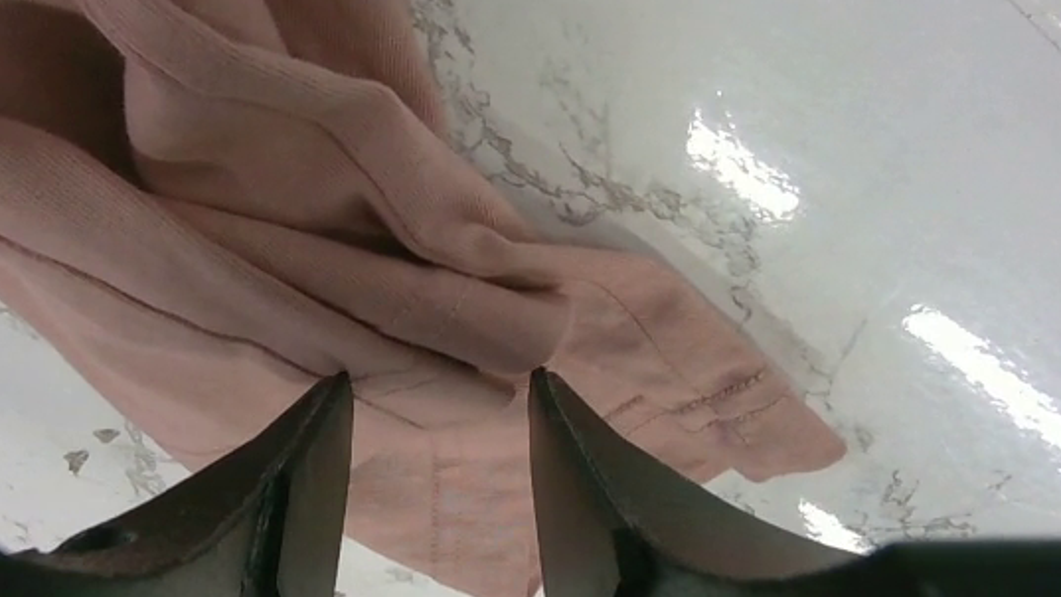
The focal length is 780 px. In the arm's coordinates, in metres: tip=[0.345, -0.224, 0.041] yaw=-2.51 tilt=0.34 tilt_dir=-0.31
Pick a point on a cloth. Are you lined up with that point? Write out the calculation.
Cloth: pixel (125, 22)
Spot straight below the gripper: (438, 384)
Gap right in the picture ≈ -0.032 m
Gap up in the picture ≈ 0.074 m
Picture right, in the arm's axes = (cos(yaw), sin(yaw)) = (cos(-2.51), sin(-2.51)) = (-0.807, -0.590)
Picture up, in the arm's axes = (-sin(yaw), cos(yaw)) = (0.590, -0.807)
Move = gap right × picture right + gap up × picture up = -0.032 × (-0.807, -0.590) + 0.074 × (0.590, -0.807) = (0.069, -0.041) m
Target = tip + move = (0.345, -0.224) + (0.069, -0.041) = (0.414, -0.265) m
Distance to move = √(0.069² + (-0.041)²) = 0.080 m
Lined up (within 0.02 m)? 0.080 ≥ 0.02, so no
